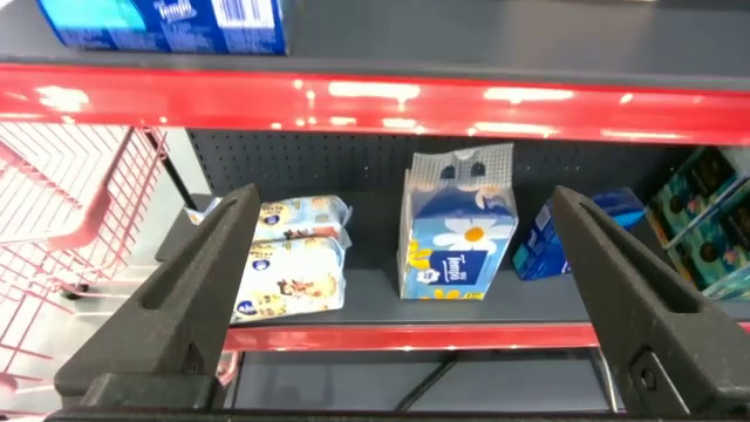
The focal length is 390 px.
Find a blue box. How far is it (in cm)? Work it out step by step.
Position in the image: (227, 27)
Endpoints: (53, 27), (287, 27)
Size in the image = 287 - 53 = 234 px
True size ~ 16.0 cm
Distance = focal length * true size / size in the image = 390 * 16.0 / 234 = 26.7 cm
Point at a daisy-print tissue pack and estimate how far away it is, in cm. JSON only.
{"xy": [459, 217], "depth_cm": 47.3}
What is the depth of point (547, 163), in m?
0.730
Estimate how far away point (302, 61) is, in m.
0.276
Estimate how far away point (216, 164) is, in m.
0.724
